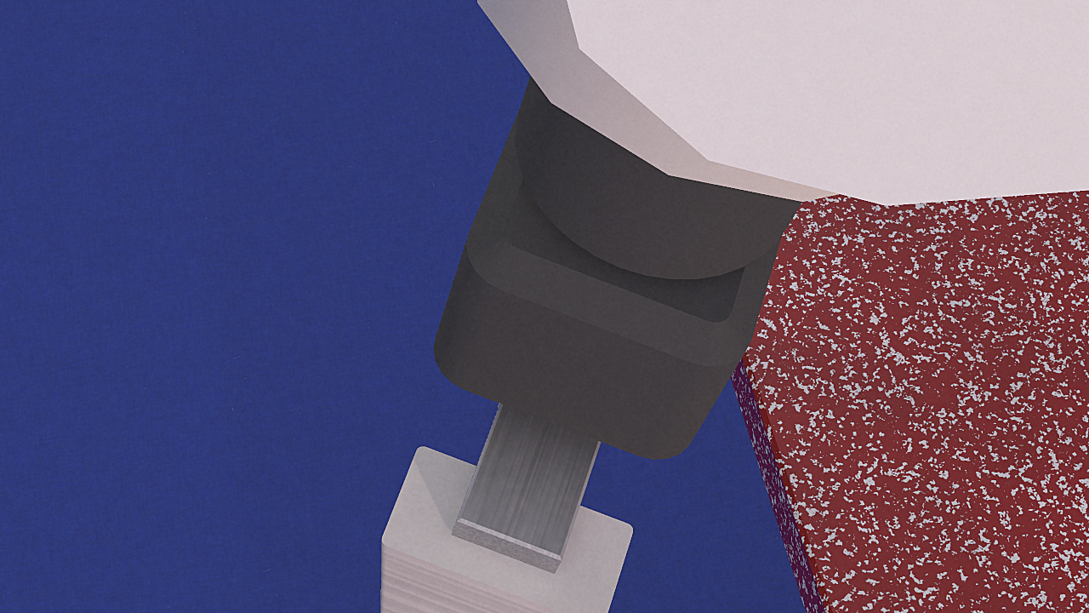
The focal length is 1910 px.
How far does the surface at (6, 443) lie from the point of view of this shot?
1.599 meters
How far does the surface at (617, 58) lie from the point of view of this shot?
0.169 meters
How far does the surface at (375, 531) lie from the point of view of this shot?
1.559 meters
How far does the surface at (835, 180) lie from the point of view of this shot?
0.188 meters
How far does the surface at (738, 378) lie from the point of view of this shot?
0.788 meters
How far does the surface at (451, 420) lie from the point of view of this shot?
1.623 meters
